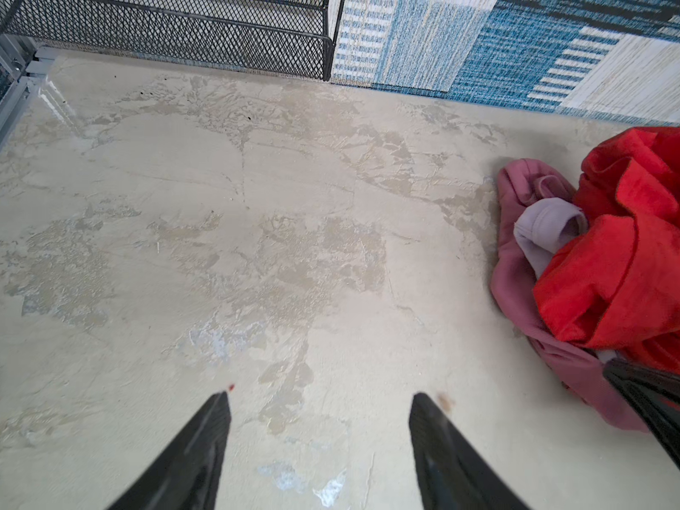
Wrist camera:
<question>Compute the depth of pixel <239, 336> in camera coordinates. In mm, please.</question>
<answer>Roughly 264 mm.</answer>
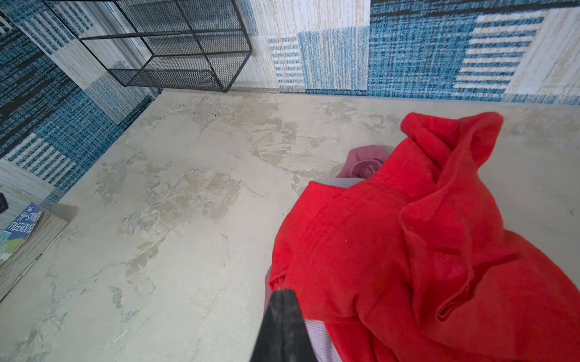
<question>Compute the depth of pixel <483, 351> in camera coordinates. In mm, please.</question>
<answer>Roughly 162 mm.</answer>
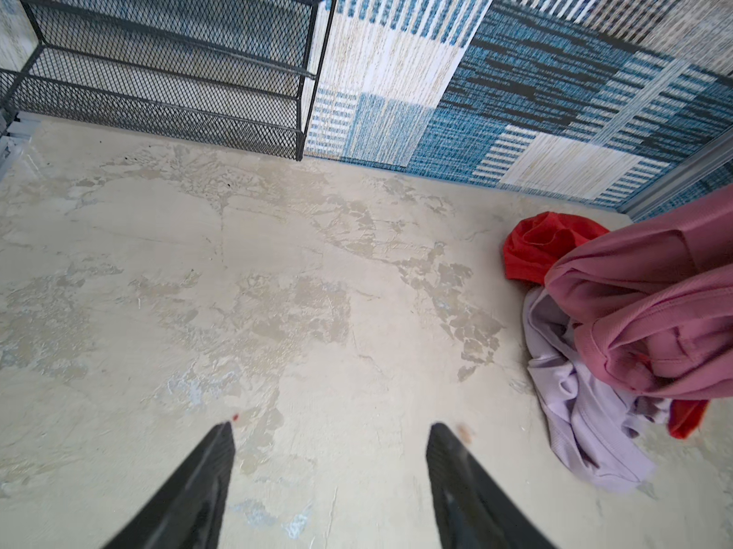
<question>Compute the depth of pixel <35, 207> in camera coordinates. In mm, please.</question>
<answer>Roughly 316 mm.</answer>
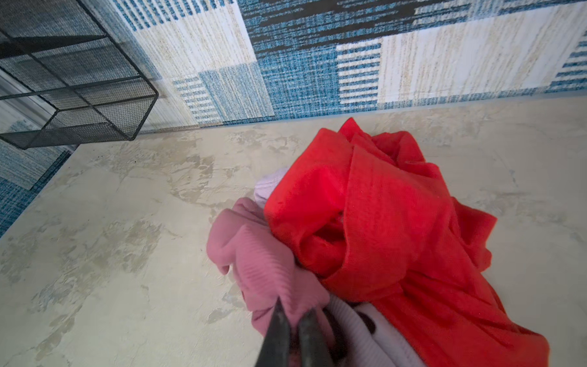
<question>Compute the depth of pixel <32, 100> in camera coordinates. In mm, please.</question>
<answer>Roughly 519 mm.</answer>
